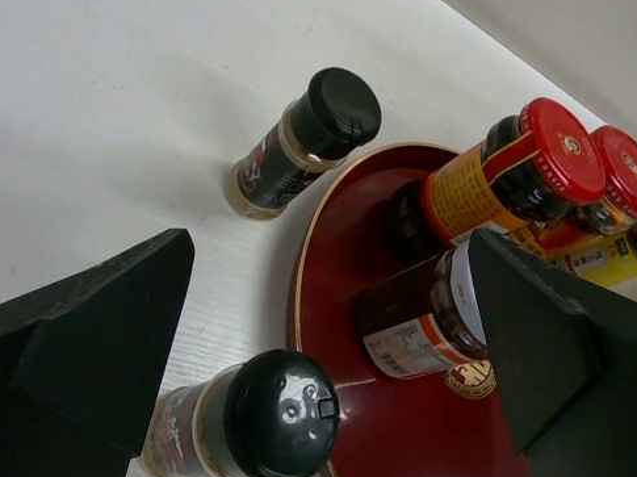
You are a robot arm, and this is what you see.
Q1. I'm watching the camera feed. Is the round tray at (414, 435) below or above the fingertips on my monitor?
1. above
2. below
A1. 2

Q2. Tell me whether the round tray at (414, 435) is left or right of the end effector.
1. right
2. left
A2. 1

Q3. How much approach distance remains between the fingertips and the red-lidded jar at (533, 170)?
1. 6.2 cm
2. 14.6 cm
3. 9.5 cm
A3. 3

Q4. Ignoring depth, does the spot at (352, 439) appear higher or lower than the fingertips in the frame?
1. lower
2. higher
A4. 1

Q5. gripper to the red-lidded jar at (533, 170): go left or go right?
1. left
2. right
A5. 2

